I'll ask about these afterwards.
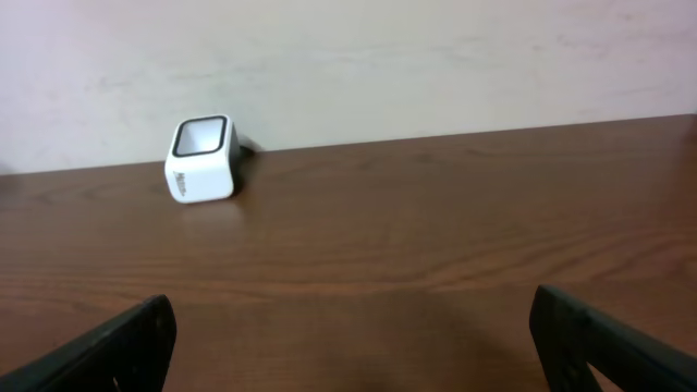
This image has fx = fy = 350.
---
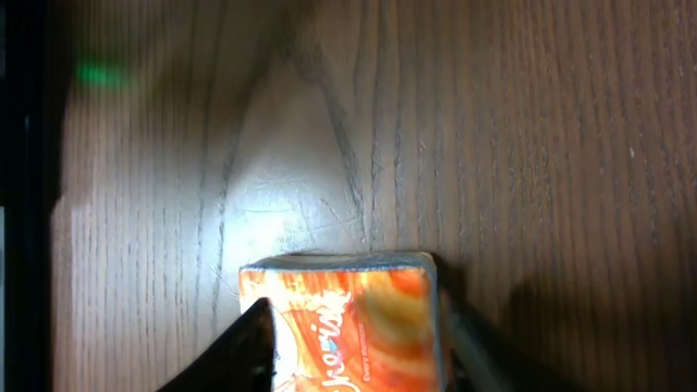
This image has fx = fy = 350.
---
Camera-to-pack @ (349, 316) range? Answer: 12.2 centimeters, roughly.
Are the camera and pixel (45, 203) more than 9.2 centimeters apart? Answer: yes
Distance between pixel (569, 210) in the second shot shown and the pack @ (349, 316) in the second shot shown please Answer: 8.7 centimeters
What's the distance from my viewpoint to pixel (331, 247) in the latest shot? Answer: Its depth is about 15.5 centimeters.
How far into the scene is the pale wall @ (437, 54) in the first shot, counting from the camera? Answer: Its depth is about 52.7 centimeters.
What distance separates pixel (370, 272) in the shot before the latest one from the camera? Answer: The depth is 33.5 centimeters.
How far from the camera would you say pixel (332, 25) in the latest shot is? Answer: Pixel (332, 25) in the latest shot sits about 15.9 centimeters away.
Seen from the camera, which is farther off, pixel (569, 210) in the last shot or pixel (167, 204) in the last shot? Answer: Pixel (167, 204) in the last shot is further.
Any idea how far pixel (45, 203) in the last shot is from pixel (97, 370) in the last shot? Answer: 10.9 centimeters or so.
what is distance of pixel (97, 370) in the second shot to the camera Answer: 19.9 centimeters.
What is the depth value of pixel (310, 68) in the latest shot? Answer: It's roughly 16.2 centimeters from the lens.
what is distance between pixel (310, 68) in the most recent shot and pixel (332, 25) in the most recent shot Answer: Roughly 2.1 centimeters in a straight line.
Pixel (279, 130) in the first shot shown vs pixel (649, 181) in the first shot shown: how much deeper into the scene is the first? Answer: Estimated 18.6 centimeters.
